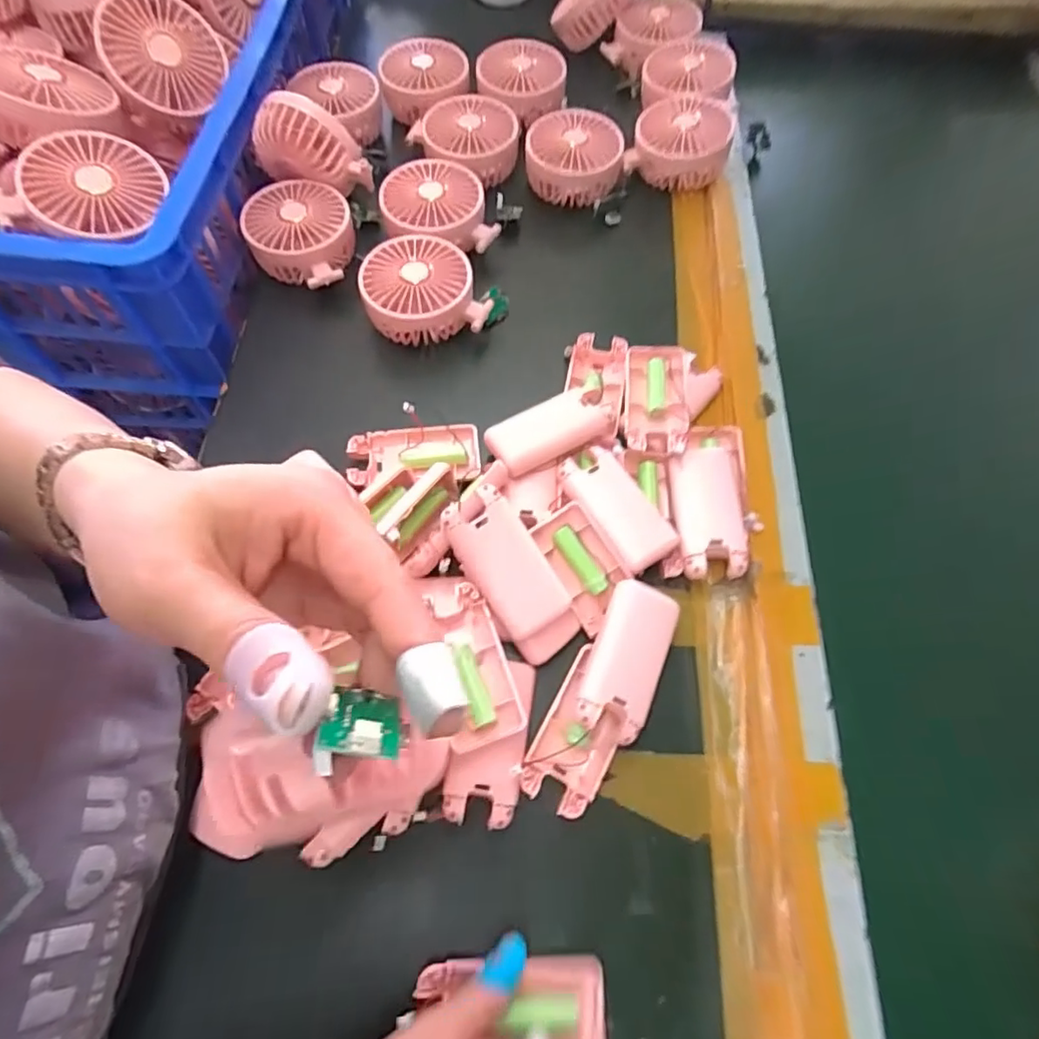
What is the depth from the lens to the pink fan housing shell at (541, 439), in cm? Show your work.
Opposite edges: (496, 459), (610, 406)
Actual span across the line of sight ≈ 9.2 cm
Apparent span = √((610 - 496)² + (459 - 406)²) = 126 px
Focal length ≈ 580 px
Depth = focal length · actual span / apparent span = 580 · 9.2 / 126 = 42.3 cm
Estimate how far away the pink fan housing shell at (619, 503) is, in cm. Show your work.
Opposite edges: (576, 456), (658, 562)
Actual span across the line of sight ≈ 9.3 cm
Apparent span = √((658 - 576)² + (562 - 456)²) = 134 px
Depth = focal length · actual span / apparent span = 580 · 9.3 / 134 = 40.3 cm
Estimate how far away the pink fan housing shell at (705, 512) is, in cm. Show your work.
Opposite edges: (702, 427), (702, 579)
Actual span across the line of sight ≈ 10.7 cm
Apparent span = 579 - 427 = 152 px
Depth = focal length · actual span / apparent span = 580 · 10.7 / 152 = 40.8 cm
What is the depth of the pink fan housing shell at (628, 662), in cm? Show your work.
Opposite edges: (667, 595), (619, 744)
Actual span across the line of sight ≈ 9.8 cm
Apparent span = √((667 - 619)² + (744 - 595)²) = 157 px
Depth = focal length · actual span / apparent span = 580 · 9.8 / 157 = 36.2 cm
